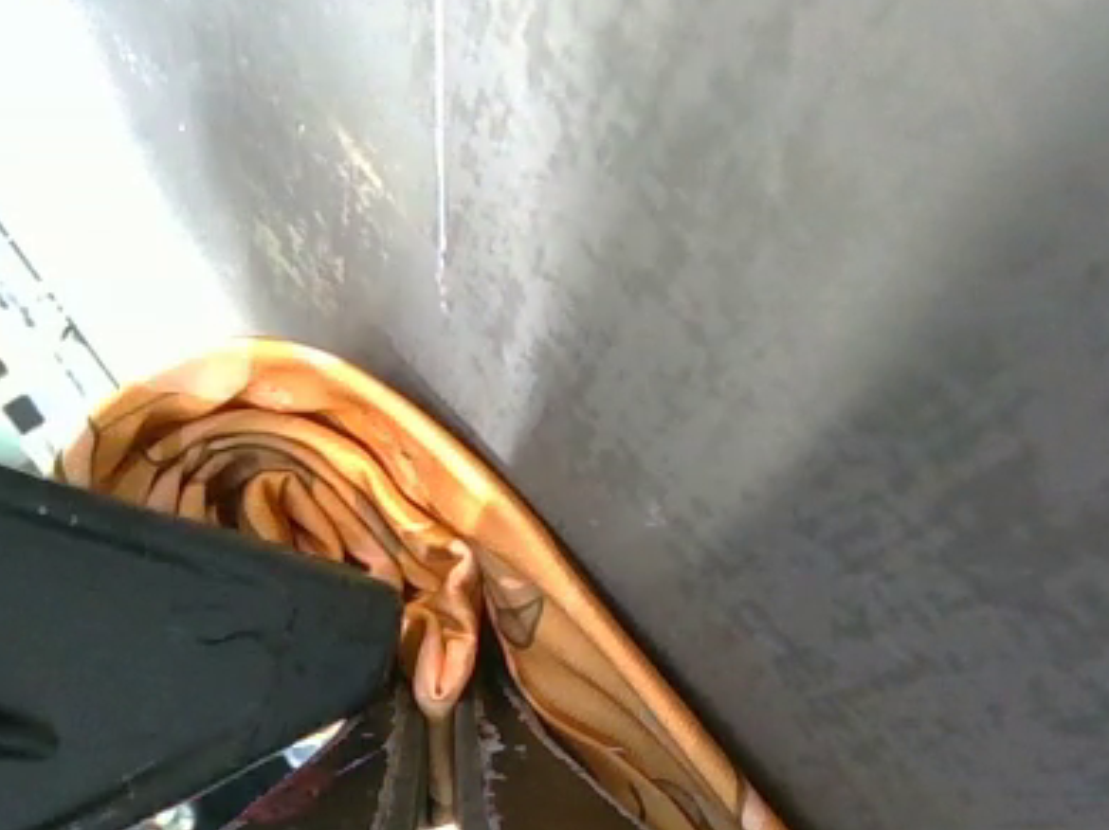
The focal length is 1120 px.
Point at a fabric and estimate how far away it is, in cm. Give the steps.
Position in the image: (277, 442)
Opposite edges: (148, 381), (744, 778)
Apparent size = √((744 - 148)² + (778 - 381)²) = 716 px
Real size ≈ 7.3 cm
Distance = focal length · real size / apparent size = 1120 · 7.3 / 716 = 11.4 cm
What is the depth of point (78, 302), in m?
0.30
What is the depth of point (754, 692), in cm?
8.7
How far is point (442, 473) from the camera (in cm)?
10.8
